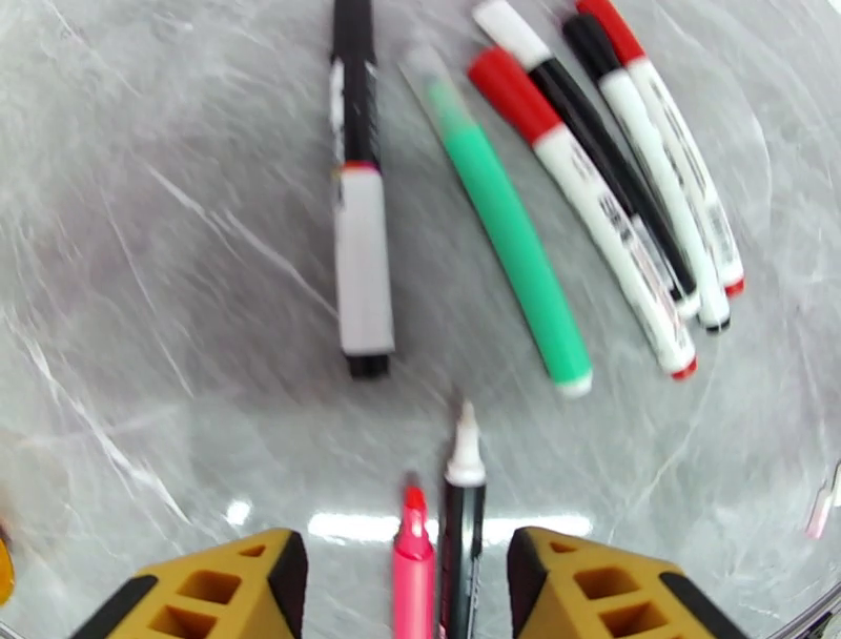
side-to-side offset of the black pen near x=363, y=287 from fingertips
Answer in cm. 1.6 cm left.
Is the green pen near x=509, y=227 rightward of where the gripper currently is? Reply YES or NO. YES.
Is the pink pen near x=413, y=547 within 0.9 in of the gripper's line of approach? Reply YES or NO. NO.
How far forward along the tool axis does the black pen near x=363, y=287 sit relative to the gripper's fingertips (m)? 0.065 m.
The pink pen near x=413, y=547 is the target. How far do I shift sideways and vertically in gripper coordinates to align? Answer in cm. 0.1 cm left; 4.9 cm down.
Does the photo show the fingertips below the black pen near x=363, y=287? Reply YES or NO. YES.
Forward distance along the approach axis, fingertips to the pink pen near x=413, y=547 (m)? 0.034 m.
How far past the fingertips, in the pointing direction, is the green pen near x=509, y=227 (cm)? 7.9 cm.
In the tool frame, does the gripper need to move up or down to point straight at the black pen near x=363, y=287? Up.
